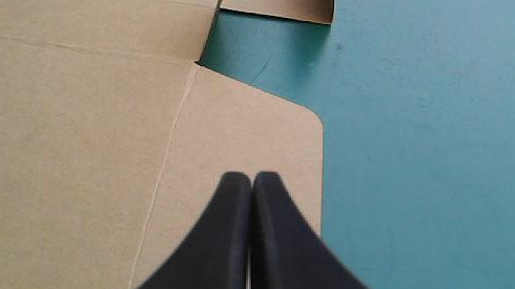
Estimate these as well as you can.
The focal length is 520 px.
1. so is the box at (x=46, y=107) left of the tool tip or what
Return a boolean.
true
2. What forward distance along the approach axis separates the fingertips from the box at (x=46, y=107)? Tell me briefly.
About 22.4 centimeters.
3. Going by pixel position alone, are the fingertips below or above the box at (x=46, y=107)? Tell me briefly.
The fingertips appear below the box at (x=46, y=107) in the image.
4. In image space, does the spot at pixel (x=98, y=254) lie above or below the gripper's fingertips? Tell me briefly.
The spot at pixel (x=98, y=254) appears below the gripper's fingertips in the shot.
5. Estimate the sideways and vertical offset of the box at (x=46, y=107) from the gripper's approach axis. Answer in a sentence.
Go 13.8 centimeters to the left and 7.7 centimeters down.
